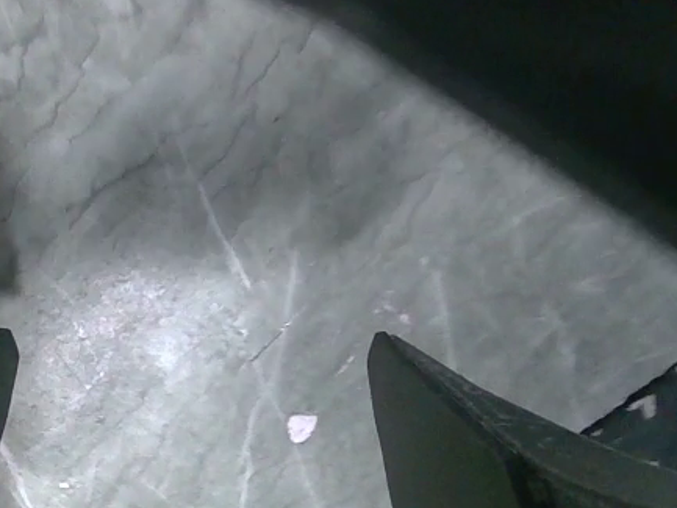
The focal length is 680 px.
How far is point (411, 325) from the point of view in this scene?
0.194 m

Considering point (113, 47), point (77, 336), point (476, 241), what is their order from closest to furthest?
point (113, 47), point (77, 336), point (476, 241)

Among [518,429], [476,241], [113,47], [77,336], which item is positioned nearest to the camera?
[518,429]

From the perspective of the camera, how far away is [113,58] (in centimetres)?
13.9

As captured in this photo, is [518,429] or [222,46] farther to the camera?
[222,46]

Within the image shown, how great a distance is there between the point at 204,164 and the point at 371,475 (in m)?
0.114

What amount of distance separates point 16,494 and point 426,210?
0.136 m

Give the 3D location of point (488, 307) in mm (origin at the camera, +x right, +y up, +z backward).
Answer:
(41, -15, -200)

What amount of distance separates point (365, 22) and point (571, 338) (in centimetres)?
11.5

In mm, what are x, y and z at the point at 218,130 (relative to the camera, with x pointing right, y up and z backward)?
(-28, 28, -153)

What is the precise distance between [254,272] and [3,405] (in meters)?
0.068

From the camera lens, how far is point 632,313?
0.218 meters

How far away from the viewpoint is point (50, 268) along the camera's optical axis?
0.152 m

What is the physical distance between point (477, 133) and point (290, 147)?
4.8cm

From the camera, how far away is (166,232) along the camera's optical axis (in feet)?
0.520

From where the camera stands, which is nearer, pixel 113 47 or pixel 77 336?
pixel 113 47

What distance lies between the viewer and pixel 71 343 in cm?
16.2

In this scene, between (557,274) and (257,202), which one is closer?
(257,202)

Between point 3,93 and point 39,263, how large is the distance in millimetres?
40

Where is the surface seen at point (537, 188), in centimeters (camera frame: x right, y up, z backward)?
(5.1, 1.7, -18.8)

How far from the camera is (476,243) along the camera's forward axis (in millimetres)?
189

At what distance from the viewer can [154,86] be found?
14.4cm

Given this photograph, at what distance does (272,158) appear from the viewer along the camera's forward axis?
160 mm
